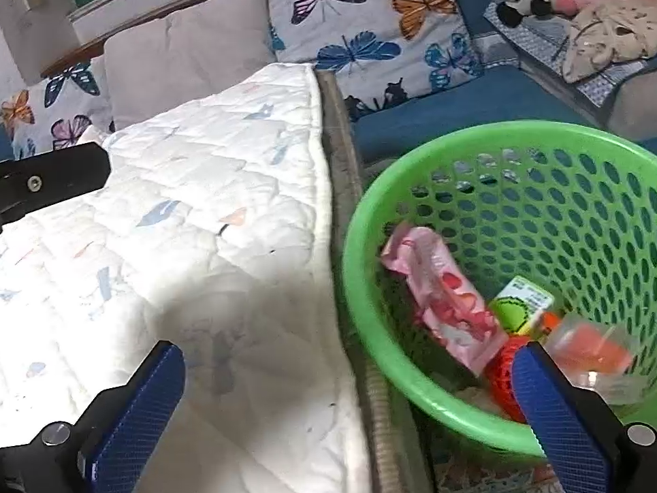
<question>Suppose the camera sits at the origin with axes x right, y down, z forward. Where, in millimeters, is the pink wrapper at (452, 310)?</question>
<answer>80, 62, 310</answer>
